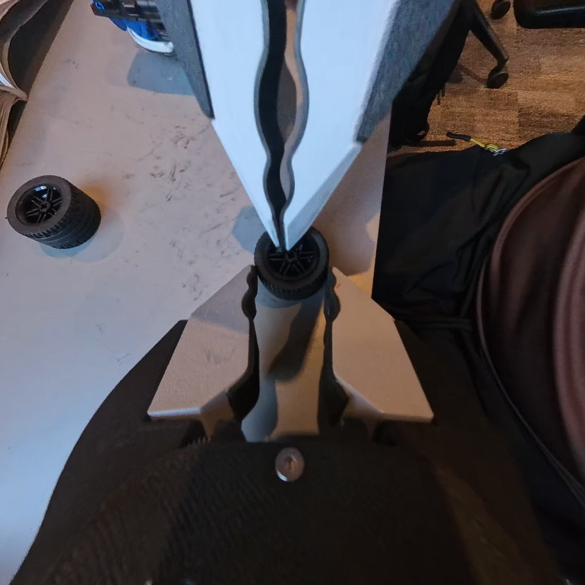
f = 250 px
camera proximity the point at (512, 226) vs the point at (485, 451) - the point at (485, 451)
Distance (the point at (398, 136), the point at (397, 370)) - 1093 millimeters
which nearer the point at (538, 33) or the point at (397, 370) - the point at (397, 370)
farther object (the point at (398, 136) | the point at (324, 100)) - the point at (398, 136)
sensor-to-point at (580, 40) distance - 1025 millimeters
